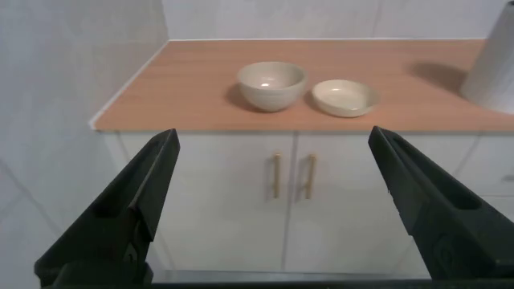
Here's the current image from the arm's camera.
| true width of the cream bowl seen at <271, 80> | 12.9 centimetres |
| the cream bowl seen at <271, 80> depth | 60.8 centimetres |
